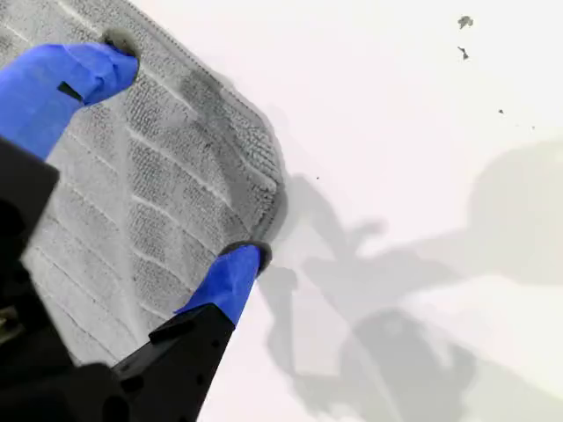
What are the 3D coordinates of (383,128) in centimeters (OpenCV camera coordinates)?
(3.6, -3.0, 14.5)

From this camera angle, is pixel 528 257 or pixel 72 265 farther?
pixel 72 265

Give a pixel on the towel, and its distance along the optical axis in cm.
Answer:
(132,201), 18.7 cm

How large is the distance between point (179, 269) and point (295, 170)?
72 millimetres

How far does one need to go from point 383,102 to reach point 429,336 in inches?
3.67

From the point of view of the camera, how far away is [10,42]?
0.201 m

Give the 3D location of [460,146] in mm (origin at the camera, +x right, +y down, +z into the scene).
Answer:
(60, -22, 135)

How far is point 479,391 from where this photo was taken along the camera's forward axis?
15.2cm

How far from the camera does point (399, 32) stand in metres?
0.133

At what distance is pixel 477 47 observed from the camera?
0.124m

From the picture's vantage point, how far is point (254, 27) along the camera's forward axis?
15.5cm

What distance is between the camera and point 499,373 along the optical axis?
0.148 metres

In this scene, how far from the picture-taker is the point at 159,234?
185mm

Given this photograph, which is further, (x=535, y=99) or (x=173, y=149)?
(x=173, y=149)

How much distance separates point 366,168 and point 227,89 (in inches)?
2.66

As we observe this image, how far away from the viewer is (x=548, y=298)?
0.452 feet

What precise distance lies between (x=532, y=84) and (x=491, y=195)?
3.7 cm
